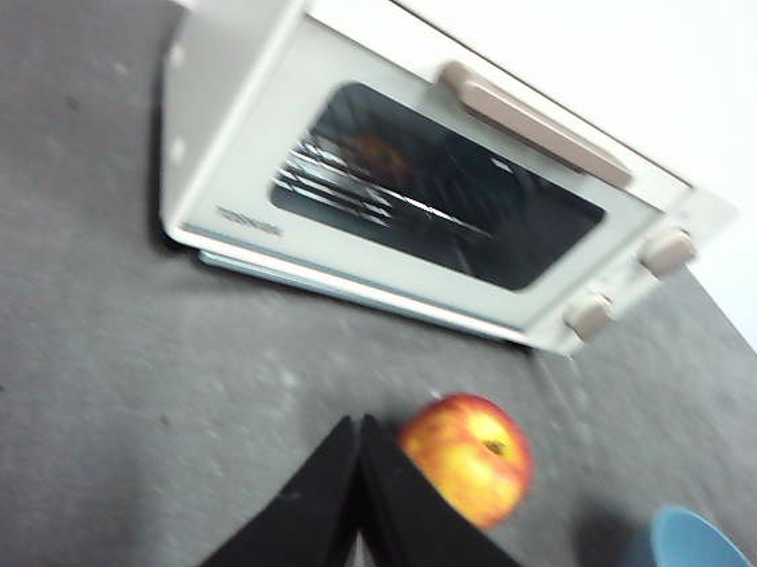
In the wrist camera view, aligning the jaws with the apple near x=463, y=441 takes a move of 5.4 cm right and 12.0 cm down.
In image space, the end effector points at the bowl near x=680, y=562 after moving down.
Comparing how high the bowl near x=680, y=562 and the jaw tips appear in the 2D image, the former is lower.
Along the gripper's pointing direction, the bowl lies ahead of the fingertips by 22.6 cm.
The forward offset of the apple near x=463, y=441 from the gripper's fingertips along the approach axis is 16.8 cm.
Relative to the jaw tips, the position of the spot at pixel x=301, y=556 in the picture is lower.
